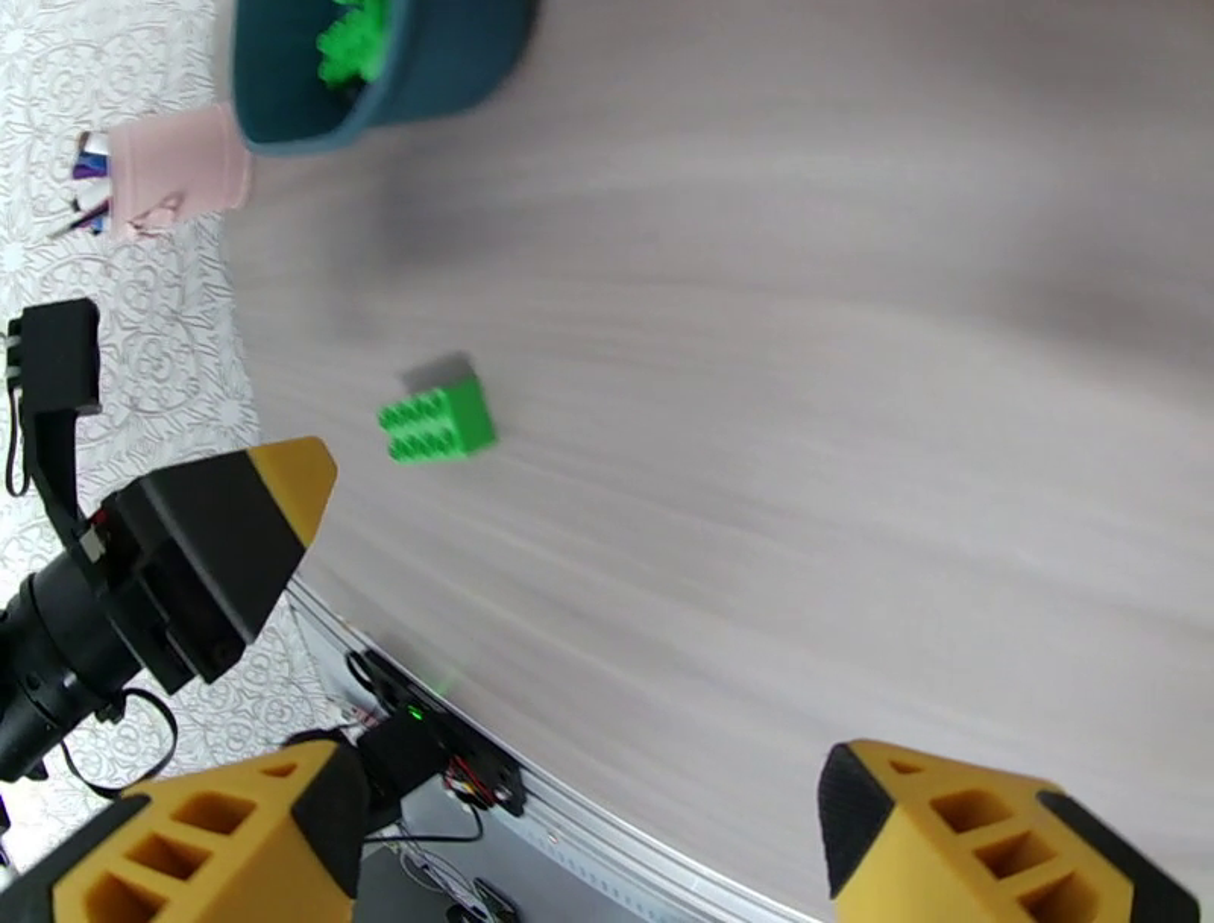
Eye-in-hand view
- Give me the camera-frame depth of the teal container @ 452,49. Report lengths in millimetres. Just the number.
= 158
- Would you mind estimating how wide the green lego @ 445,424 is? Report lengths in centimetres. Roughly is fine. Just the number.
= 3
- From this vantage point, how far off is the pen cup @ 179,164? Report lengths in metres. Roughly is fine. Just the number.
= 0.32
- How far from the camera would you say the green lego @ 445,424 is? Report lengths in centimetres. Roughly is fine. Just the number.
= 27
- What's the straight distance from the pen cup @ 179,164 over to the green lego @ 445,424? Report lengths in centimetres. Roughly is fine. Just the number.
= 30
